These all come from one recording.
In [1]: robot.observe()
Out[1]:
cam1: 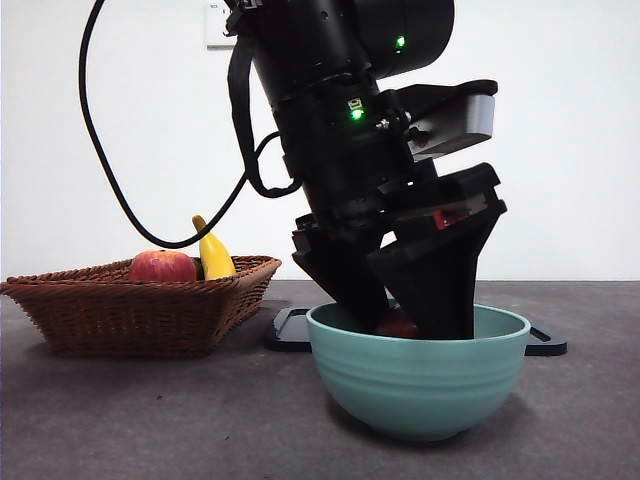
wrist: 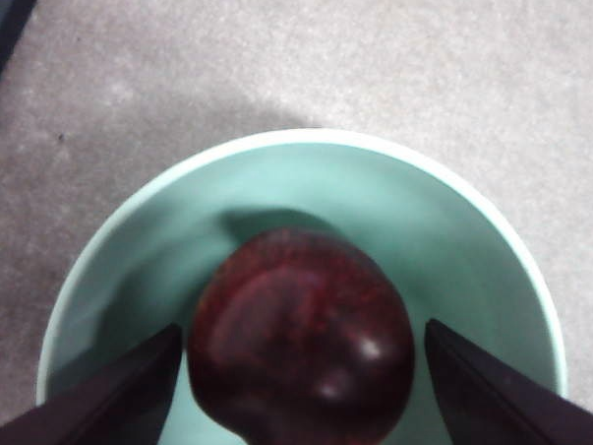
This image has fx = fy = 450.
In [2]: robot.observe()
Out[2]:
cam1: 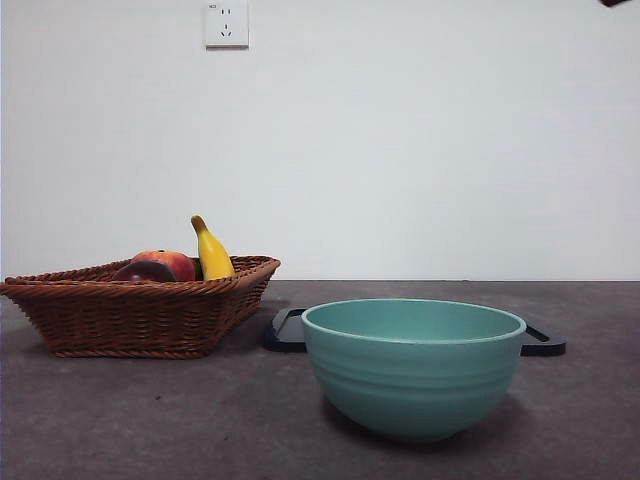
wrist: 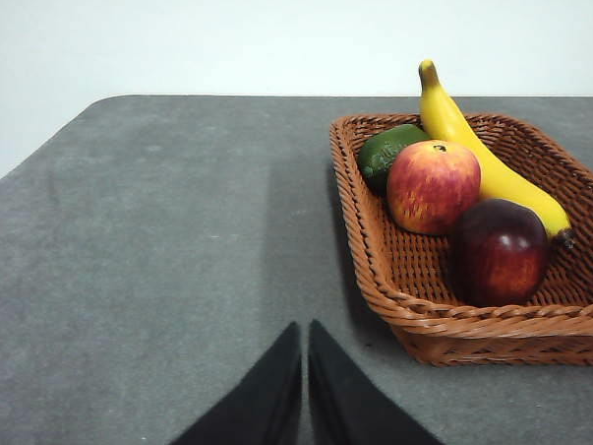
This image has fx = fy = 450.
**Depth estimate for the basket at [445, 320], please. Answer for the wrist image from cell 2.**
20.7 centimetres

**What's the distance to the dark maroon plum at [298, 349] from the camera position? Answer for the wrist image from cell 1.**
9.7 centimetres

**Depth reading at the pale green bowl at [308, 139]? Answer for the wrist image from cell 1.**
10.5 centimetres

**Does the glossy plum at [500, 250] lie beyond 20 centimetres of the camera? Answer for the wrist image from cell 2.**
yes

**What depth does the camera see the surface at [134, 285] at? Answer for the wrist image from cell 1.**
12.2 centimetres

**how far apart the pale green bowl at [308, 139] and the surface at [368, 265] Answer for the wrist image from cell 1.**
3.6 centimetres

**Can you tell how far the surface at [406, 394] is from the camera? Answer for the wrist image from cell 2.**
24.2 centimetres

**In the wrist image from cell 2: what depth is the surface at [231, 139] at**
55.2 centimetres

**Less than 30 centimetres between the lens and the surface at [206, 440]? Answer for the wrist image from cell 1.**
yes

